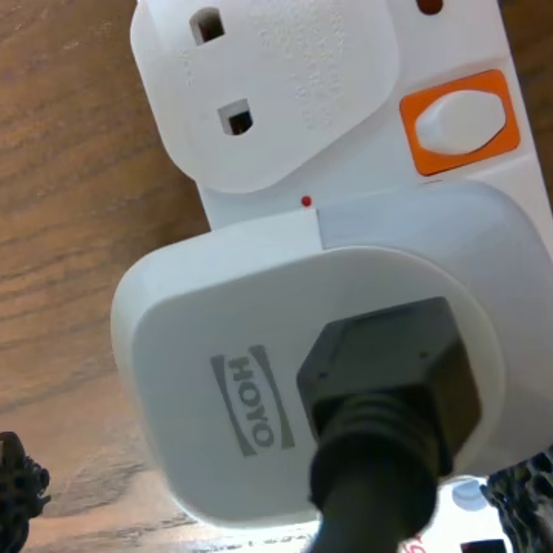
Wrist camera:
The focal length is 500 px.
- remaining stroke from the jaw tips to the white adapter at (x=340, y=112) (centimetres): 2.5
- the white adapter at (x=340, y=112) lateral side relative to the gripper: right
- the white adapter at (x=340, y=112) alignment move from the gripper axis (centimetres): 1.9 right, 6.0 up
